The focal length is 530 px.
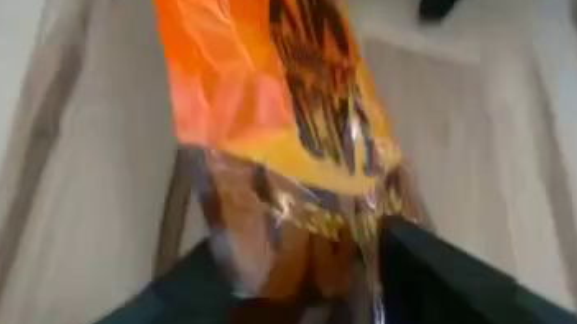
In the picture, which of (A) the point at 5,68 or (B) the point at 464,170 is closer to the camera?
(A) the point at 5,68

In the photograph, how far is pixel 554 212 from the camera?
0.161m

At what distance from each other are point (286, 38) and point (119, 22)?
4.8cm

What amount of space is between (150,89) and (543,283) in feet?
0.384

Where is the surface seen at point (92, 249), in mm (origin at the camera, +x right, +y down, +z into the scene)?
(-41, 18, 109)

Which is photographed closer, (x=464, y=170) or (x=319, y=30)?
(x=319, y=30)

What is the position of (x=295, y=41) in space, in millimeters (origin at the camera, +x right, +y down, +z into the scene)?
(1, -25, 113)

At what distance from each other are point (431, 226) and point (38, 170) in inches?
3.83

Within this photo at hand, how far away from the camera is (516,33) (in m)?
0.188

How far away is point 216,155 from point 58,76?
0.052m

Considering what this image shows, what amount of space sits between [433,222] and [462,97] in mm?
45

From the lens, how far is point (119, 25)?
131 millimetres

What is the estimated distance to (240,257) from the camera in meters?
0.083

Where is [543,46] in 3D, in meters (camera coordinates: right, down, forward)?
(0.090, -0.041, 0.190)

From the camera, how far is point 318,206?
0.325ft

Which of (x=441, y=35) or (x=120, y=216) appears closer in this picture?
(x=120, y=216)

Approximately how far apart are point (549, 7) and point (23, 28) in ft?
0.594

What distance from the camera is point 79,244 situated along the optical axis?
108 mm

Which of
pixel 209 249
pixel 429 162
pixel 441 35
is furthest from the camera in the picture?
pixel 441 35

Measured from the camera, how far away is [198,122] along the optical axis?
9.5 cm

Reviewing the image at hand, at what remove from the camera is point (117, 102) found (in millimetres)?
123

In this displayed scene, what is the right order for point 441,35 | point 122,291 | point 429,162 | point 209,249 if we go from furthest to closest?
1. point 441,35
2. point 429,162
3. point 122,291
4. point 209,249

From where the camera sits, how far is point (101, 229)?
11.1cm
